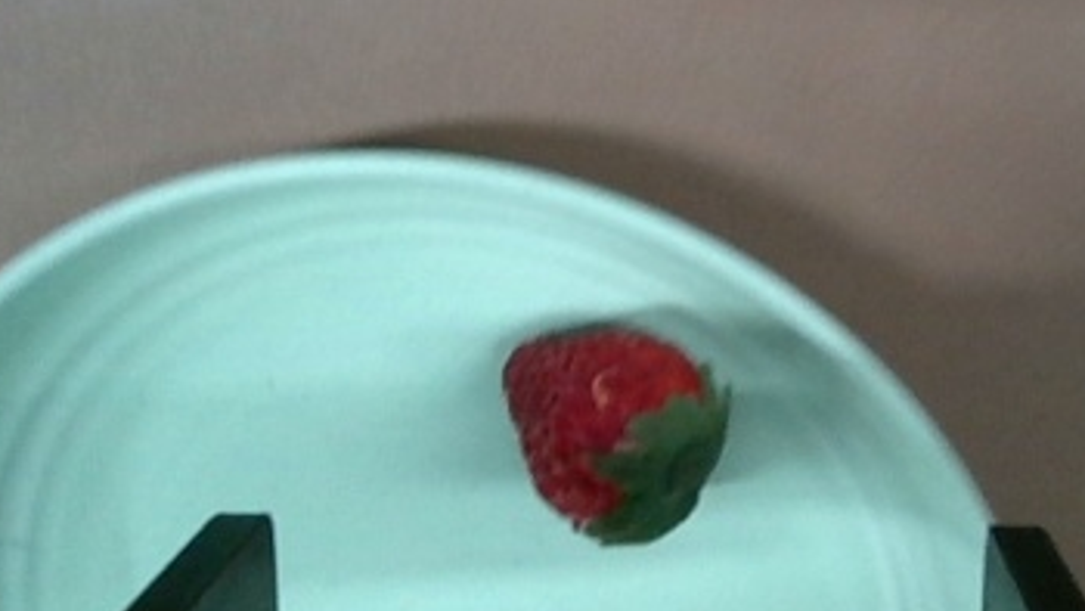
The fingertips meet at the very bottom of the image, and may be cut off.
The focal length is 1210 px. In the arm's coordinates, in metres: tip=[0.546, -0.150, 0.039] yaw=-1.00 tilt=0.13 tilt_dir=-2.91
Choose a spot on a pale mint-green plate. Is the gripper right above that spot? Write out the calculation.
Pale mint-green plate: at (274, 339)
Spot straight below the gripper: (643, 524)
Error right in the picture ≈ -0.064 m
Error up in the picture ≈ 0.021 m
Picture right, in the arm's axes = (cos(yaw), sin(yaw)) = (cos(-1.00), sin(-1.00)) = (0.540, -0.841)
Picture up, in the arm's axes = (-sin(yaw), cos(yaw)) = (0.841, 0.540)
Move = error right × picture right + error up × picture up = -0.064 × (0.540, -0.841) + 0.021 × (0.841, 0.540) = (-0.017, 0.065) m
Target = tip + move = (0.546, -0.150) + (-0.017, 0.065) = (0.529, -0.085) m
Length of the move = √((-0.017)² + 0.065²) = 0.067 m
Lined up (within 0.02 m)? 0.067 ≥ 0.02, so no
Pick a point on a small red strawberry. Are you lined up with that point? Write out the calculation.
Small red strawberry: at (618, 417)
Spot straight below the gripper: (643, 524)
Error right in the picture ≈ -0.004 m
Error up in the picture ≈ 0.017 m
Picture right, in the arm's axes = (cos(yaw), sin(yaw)) = (cos(-1.00), sin(-1.00)) = (0.540, -0.841)
Picture up, in the arm's axes = (-sin(yaw), cos(yaw)) = (0.841, 0.540)
Move = error right × picture right + error up × picture up = -0.004 × (0.540, -0.841) + 0.017 × (0.841, 0.540) = (0.012, 0.013) m
Target = tip + move = (0.546, -0.150) + (0.012, 0.013) = (0.558, -0.137) m
Length of the move = √(0.012² + 0.013²) = 0.018 m
Lined up (within 0.02 m)? 0.018 < 0.02, so yes
